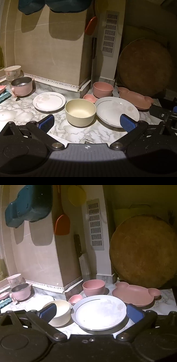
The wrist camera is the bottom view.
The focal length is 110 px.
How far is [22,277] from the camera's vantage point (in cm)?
70.5

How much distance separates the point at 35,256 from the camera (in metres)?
0.538

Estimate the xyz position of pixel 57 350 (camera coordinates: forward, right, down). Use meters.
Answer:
(0.043, -0.016, 0.038)

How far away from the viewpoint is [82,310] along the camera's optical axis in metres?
0.434

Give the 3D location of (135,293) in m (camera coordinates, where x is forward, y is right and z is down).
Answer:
(0.503, 0.230, 0.098)

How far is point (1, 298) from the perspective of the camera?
1.692ft

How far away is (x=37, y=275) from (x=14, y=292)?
18.1 cm

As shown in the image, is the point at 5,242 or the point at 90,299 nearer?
the point at 90,299

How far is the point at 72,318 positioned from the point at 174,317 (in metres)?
0.337

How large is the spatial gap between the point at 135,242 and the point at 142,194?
1.091ft

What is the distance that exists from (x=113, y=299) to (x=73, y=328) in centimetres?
20.4

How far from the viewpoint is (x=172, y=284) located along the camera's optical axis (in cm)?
50.9

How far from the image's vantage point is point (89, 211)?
550 millimetres

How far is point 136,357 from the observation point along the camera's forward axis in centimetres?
3.6

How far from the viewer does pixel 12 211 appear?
0.429 meters

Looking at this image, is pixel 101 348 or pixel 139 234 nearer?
pixel 101 348

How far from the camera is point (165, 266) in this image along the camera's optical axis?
43.2cm

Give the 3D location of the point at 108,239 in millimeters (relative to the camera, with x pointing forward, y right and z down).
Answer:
(563, 108, -182)

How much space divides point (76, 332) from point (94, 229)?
51.7 centimetres

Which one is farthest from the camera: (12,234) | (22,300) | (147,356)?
(12,234)

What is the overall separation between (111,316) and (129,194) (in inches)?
26.38

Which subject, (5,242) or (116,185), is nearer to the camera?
(116,185)

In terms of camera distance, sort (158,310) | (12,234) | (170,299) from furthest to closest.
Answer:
(12,234), (170,299), (158,310)
